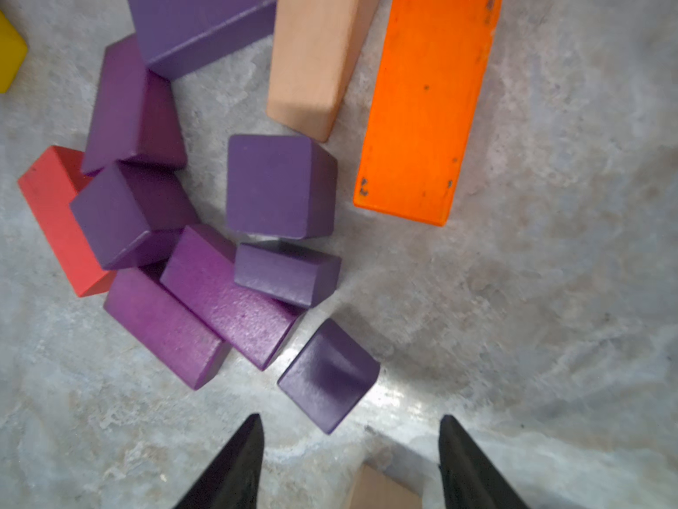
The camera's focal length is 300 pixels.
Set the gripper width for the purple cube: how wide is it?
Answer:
28 mm.
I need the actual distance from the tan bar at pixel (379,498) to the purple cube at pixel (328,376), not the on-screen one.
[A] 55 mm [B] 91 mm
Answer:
[A] 55 mm
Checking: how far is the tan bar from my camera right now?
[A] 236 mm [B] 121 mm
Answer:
[B] 121 mm
